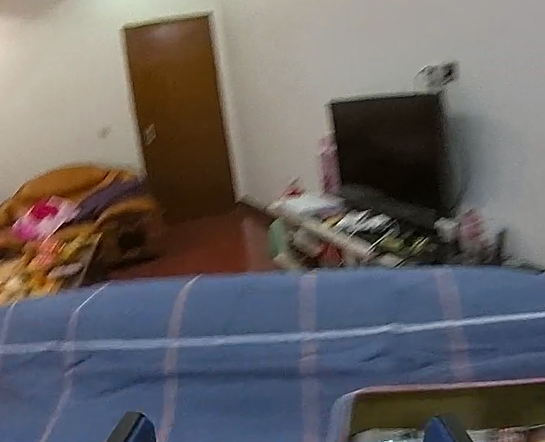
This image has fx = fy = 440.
From where this photo was taken, how far away is the surface at x=215, y=107? Reply in plain English. The surface at x=215, y=107 appears at a camera distance of 4.36 m.
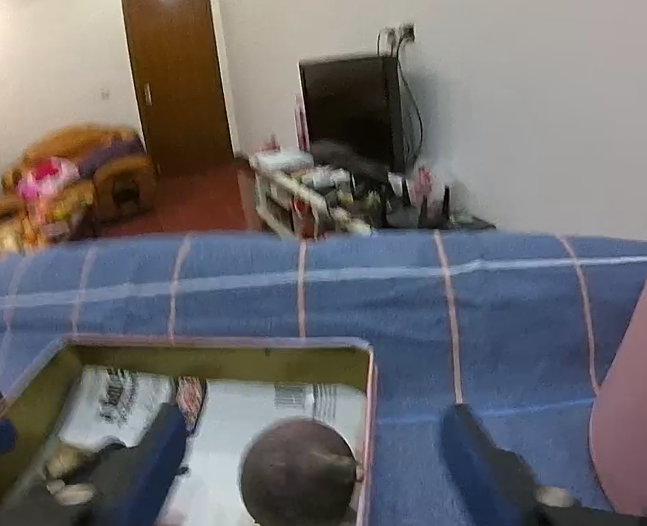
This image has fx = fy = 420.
From where this photo was taken, how far away is the surface at x=382, y=156? Reply in plain English. The surface at x=382, y=156 appears at a camera distance of 1.56 m.
